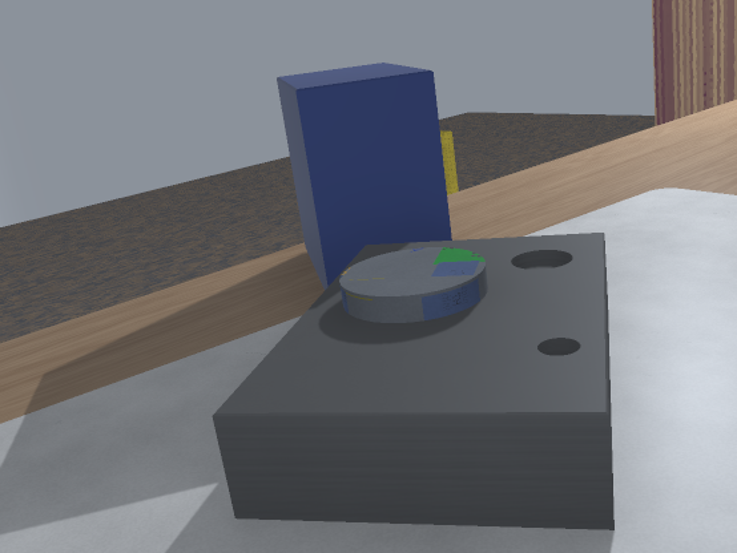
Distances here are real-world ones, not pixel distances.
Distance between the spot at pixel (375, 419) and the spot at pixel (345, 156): 168 millimetres
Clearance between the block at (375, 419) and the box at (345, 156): 21 millimetres
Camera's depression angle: 18°
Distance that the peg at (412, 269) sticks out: 9 millimetres
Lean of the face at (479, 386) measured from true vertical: 90°
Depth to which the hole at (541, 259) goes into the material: 4 millimetres
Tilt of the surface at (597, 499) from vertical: 0°
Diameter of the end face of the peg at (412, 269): 47 millimetres
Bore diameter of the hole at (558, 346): 11 millimetres
